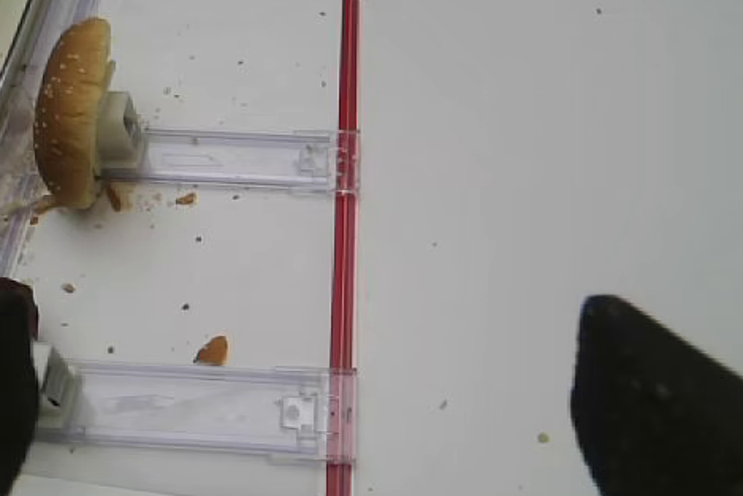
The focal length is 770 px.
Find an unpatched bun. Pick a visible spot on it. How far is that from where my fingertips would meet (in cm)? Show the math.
Where the fingertips would meet: pixel (304, 353), depth ≈ 11.9 cm
Unpatched bun: pixel (72, 114), depth ≈ 33.7 cm
Ahead = object depth - fingertip depth = 33.7 - 11.9 = 21.8 cm
Right of the fingertips ≈ -10.1 cm
Down from the fingertips ≈ -4.4 cm
Straight-line distance = √(ahead² + right² + down²) = √(21.8² + (-10.1)² + (-4.4)²) = 24.4 cm
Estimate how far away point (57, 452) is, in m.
0.32
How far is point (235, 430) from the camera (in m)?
0.33
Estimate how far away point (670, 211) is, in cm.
39.6
